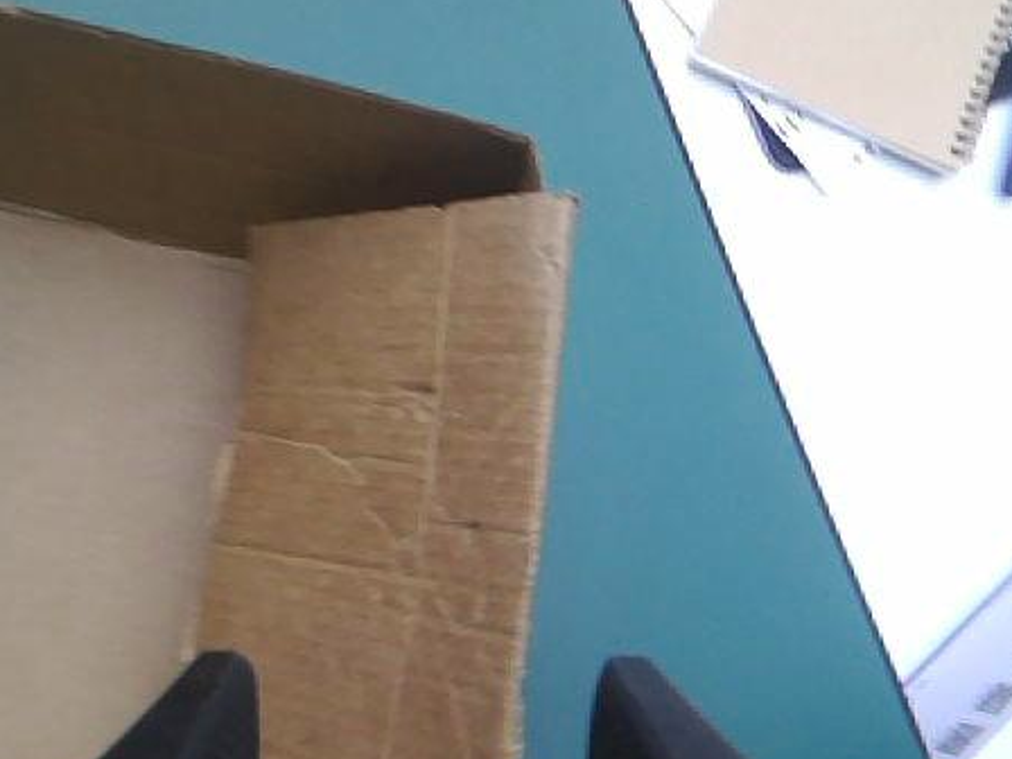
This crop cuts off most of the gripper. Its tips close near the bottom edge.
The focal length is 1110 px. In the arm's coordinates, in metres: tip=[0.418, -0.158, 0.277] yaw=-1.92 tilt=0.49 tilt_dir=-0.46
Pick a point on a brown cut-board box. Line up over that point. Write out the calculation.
Brown cut-board box: at (129, 353)
Where the gripper would land: (369, 634)
Offset right in the picture ≈ -0.074 m
Offset up in the picture ≈ 0.081 m
Picture right, in the arm's axes = (cos(yaw), sin(yaw)) = (cos(-1.92), sin(-1.92)) = (-0.342, -0.940)
Picture up, in the arm's axes = (-sin(yaw), cos(yaw)) = (0.940, -0.342)
Move = offset right × picture right + offset up × picture up = -0.074 × (-0.342, -0.940) + 0.081 × (0.940, -0.342) = (0.101, 0.042) m
New position = tip + move = (0.418, -0.158) + (0.101, 0.042) = (0.519, -0.116) m
Distance to move = √(0.101² + 0.042²) = 0.109 m
Already lined up (within 0.02 m)? 0.109 ≥ 0.02, so no
